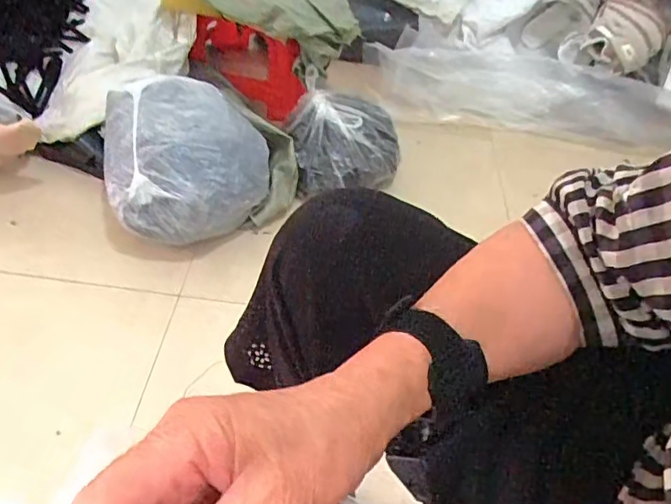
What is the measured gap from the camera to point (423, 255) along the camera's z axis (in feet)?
1.362

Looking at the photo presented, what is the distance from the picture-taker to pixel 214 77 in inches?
49.95

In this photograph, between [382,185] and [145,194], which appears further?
[382,185]

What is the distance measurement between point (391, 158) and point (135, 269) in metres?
0.534

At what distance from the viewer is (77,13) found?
3.954 feet

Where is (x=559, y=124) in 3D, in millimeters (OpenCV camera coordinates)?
(494, -282, 1183)

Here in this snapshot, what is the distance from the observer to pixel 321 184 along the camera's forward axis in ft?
3.484

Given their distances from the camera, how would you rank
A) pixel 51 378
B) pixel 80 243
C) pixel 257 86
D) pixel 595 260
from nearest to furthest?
pixel 595 260 < pixel 51 378 < pixel 80 243 < pixel 257 86

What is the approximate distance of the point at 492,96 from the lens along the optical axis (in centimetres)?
123.3

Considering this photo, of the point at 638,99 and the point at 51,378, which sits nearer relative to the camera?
the point at 51,378

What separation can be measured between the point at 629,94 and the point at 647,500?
108.0 cm

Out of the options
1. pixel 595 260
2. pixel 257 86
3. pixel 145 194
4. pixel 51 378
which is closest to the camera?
pixel 595 260

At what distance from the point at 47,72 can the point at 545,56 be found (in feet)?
3.633

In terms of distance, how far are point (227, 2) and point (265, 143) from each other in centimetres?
28.3

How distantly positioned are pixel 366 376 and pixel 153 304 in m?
0.722

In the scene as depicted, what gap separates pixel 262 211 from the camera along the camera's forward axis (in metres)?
1.023

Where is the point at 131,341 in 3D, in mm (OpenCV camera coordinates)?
(-318, 140, 837)

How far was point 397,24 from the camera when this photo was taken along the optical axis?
129.5 centimetres

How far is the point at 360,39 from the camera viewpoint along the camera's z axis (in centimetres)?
120.5

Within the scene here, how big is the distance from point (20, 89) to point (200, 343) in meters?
0.765

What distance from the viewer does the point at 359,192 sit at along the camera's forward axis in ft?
1.282

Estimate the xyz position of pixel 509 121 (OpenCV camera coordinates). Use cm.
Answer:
(40.1, -29.9, 123.3)

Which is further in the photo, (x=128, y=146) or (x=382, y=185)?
(x=382, y=185)
